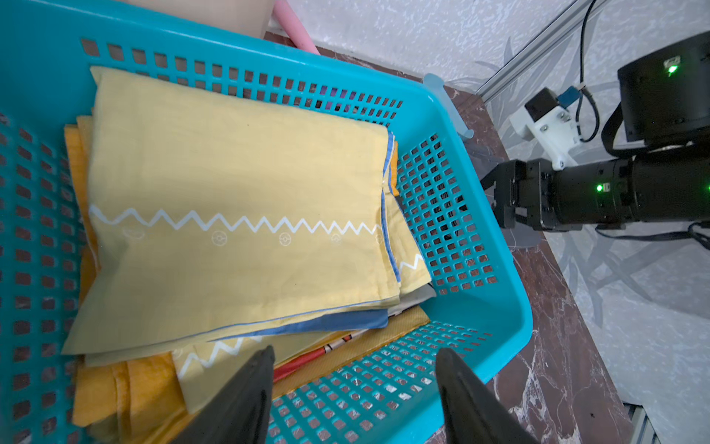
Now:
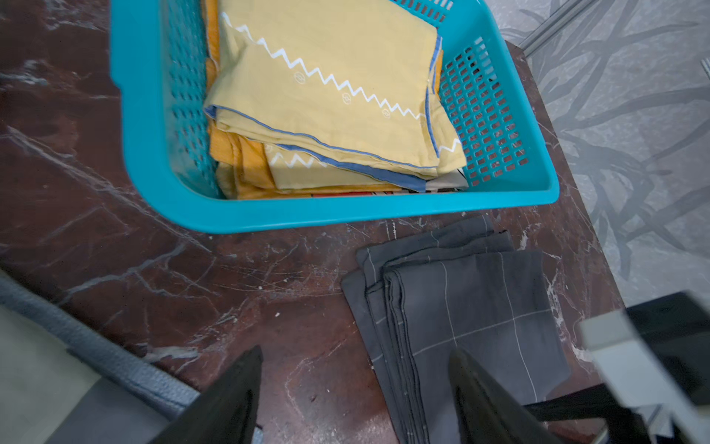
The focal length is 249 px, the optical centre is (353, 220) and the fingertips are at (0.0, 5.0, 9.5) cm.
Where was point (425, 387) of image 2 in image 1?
out of view
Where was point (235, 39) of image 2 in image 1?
[112, 237]
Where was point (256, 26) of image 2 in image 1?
[150, 197]
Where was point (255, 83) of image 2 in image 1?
[148, 281]
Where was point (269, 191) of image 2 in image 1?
[173, 423]
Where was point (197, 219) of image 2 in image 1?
out of view
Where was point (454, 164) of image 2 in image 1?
[417, 283]
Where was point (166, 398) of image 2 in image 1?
out of view
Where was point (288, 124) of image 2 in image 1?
[201, 320]
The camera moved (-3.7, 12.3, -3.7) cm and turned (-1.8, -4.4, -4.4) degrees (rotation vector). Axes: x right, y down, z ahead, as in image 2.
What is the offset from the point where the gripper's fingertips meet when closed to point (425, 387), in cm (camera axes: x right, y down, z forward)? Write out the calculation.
Same point in image 1: out of view, so can't triangulate
Depth ≈ 22.3 cm
Right of the camera ≈ 6.5 cm
Down from the camera ≈ 14.1 cm
From the fingertips = (right, down, depth) − fingertips = (6.5, 14.1, 22.3) − (0.0, 5.0, 9.5) = (6.5, 9.1, 12.8) cm
Between the fingers? no
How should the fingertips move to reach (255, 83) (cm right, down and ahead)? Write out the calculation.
Same point in image 1: (148, 281)
Lens distortion: small
With the camera's turn undone = (148, 281) rotated by (1.8, 4.4, 4.4) degrees = (176, 255)
Shift in y = 255 − 83 = 172 px
Pixels from centre = 255 − 220 = 35 px
Depth = (focal length × move down − pixels from centre × move ahead) / shift = (249 × 12.3 − 35 × (-3.7)) / 172 = (3062.7 − (-129.5)) / 172 = 3192.2 / 172 = 18.6 cm
Right of the camera ≈ -7.3 cm
Down from the camera ≈ -9.7 cm
From the fingertips = (right, down, depth) − fingertips = (-7.3, -9.7, 18.6) − (0.0, 5.0, 9.5) = (-7.3, -14.7, 9.1) cm
Between the fingers? no
